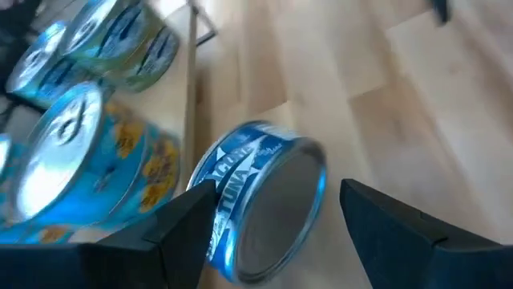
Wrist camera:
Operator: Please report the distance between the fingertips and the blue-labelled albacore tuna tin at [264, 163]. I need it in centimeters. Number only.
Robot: 1.4
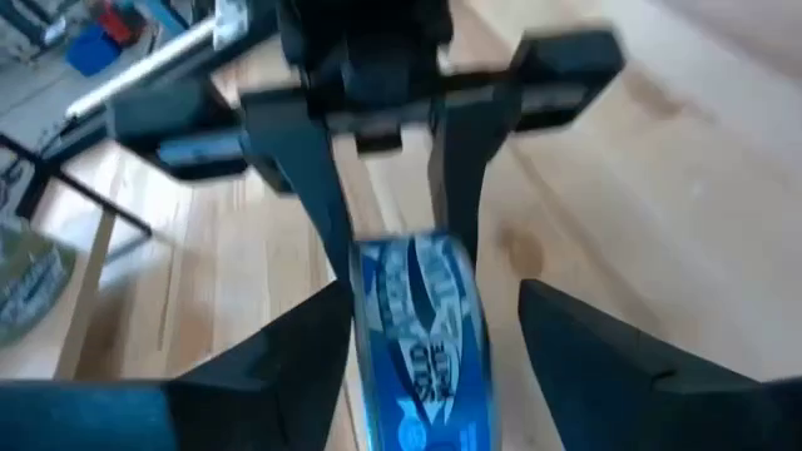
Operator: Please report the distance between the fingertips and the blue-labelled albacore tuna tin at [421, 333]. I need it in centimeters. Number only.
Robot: 1.2
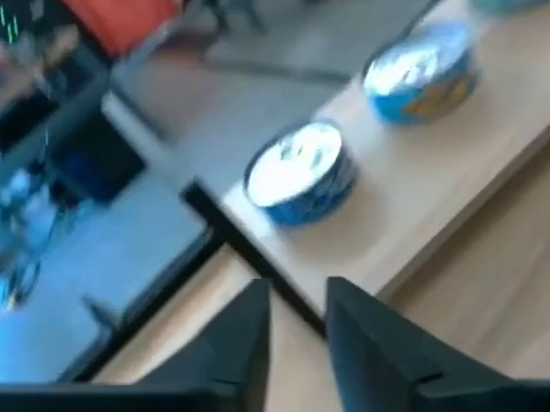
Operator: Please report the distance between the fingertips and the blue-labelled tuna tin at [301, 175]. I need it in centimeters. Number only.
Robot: 21.6
